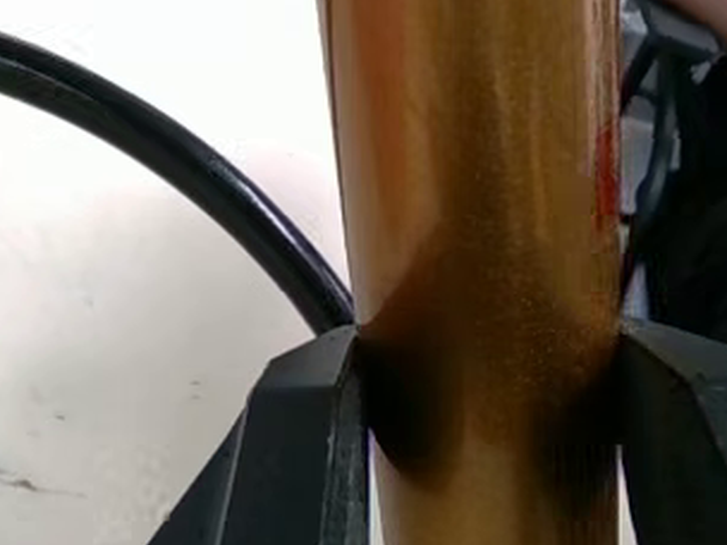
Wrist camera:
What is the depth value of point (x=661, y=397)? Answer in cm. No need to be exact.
8 centimeters.
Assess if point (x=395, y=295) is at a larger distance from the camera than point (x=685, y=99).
No.
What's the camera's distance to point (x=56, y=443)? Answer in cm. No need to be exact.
22 centimeters.
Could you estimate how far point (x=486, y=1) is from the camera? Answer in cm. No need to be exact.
7 centimeters.
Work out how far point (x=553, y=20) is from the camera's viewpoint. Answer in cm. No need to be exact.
8 centimeters.
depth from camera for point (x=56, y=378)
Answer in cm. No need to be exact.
23 centimeters.
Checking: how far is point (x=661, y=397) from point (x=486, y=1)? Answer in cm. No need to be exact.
4 centimeters.
